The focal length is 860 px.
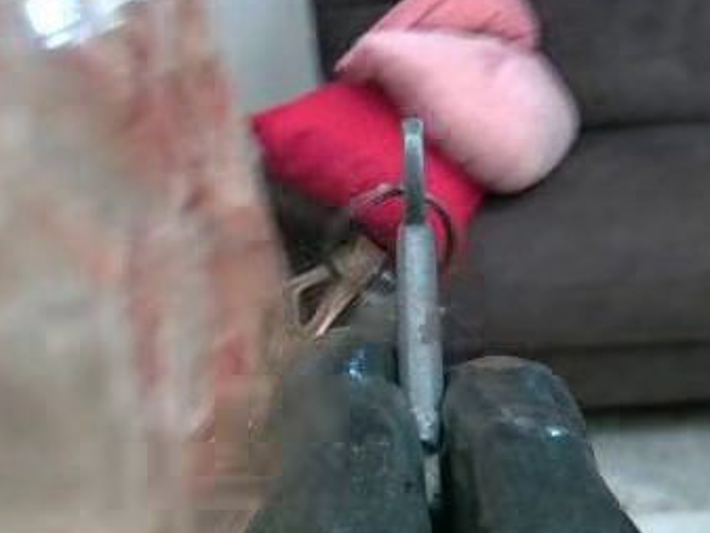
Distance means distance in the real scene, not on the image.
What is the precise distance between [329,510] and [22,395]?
1.127 feet

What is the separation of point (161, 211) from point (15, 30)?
0.151 meters

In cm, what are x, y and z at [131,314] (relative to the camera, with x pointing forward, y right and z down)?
(48.2, -12.6, 2.7)

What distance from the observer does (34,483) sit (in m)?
0.367

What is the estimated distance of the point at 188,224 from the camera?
591 mm

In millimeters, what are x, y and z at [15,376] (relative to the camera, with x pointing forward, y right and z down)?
(371, -148, 48)

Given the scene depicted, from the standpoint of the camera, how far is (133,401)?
1.525 feet

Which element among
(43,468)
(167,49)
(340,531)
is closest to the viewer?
(340,531)

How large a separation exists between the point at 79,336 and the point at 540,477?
39.1cm

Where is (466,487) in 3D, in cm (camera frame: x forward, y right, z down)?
(7.0, 0.9, 1.8)

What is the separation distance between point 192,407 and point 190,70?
261 mm

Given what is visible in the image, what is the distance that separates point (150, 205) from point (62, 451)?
190mm

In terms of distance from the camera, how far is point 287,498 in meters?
0.066

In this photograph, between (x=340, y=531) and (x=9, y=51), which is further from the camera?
(x=9, y=51)

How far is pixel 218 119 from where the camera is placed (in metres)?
0.693

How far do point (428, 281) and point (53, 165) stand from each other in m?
0.368

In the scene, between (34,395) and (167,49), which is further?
(167,49)

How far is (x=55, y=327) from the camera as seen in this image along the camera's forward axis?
408mm

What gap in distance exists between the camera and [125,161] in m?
0.516

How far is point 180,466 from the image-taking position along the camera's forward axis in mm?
502

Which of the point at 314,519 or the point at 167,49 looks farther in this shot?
the point at 167,49

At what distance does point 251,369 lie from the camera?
2.148ft

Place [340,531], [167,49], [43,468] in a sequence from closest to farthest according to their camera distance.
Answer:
[340,531] → [43,468] → [167,49]
